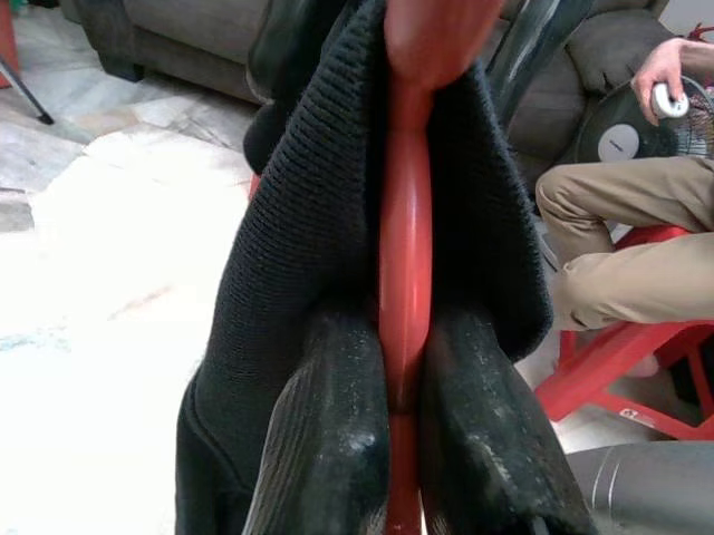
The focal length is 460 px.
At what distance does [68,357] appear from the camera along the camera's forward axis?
0.810 meters

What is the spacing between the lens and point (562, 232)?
91.7 centimetres

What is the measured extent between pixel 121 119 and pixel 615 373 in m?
1.407

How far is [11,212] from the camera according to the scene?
0.985 m

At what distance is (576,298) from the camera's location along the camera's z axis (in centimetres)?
72.8

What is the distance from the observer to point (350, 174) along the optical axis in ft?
0.229

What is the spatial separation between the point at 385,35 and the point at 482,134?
0.78 inches

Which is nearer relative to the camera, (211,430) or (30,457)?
(211,430)

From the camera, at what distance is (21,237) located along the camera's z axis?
0.947 metres

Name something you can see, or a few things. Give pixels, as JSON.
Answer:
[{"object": "seated person", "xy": [626, 224]}]

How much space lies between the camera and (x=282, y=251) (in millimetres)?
79

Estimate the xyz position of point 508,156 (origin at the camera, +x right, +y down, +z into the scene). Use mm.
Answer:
(23, -17, 70)

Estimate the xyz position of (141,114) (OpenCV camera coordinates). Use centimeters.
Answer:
(-65.8, -46.3, 133.6)

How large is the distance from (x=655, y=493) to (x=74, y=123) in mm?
1473

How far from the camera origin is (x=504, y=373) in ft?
0.211

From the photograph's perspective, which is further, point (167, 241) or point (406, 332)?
point (167, 241)

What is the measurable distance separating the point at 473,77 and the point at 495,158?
0.012 m

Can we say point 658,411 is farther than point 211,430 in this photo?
Yes
